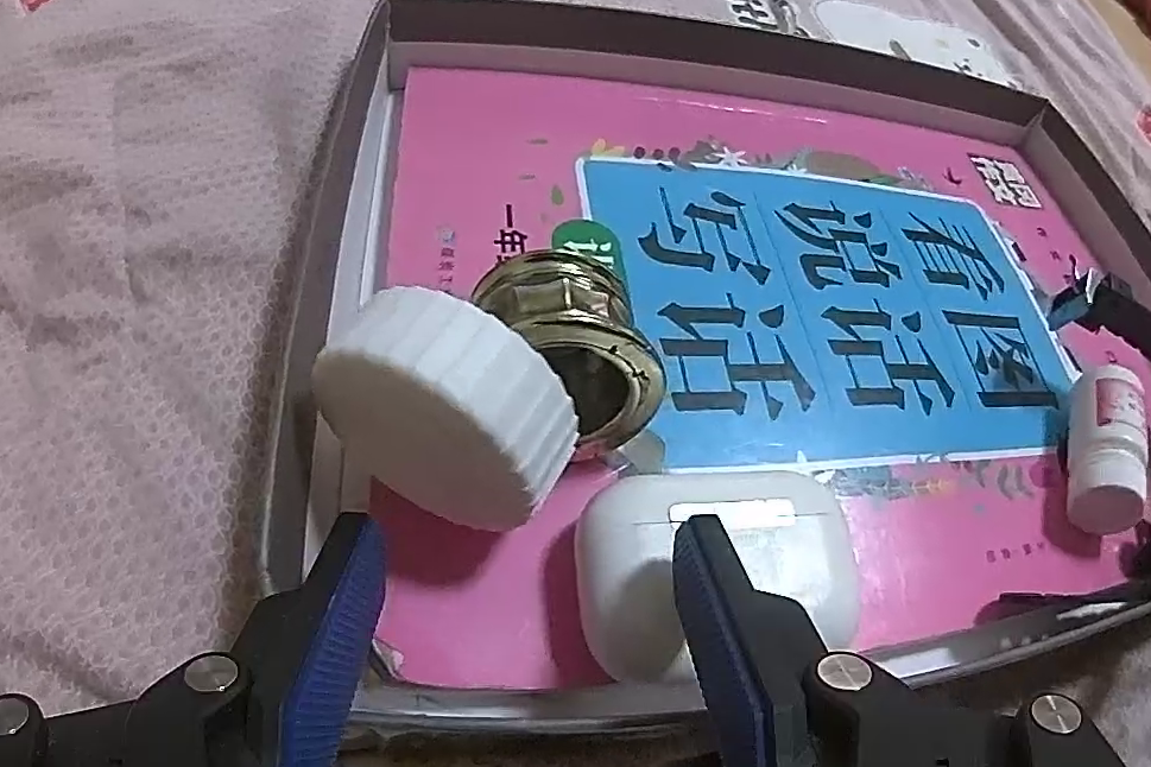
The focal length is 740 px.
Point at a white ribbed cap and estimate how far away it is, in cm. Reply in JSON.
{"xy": [448, 413], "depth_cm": 11.8}
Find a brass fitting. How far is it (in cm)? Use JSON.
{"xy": [573, 324], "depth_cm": 14.2}
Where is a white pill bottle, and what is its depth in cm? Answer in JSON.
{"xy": [1107, 449], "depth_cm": 16.1}
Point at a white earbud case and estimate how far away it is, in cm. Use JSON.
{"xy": [631, 569], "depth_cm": 13.0}
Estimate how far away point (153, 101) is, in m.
0.221
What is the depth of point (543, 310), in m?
0.146
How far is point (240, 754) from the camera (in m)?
0.064
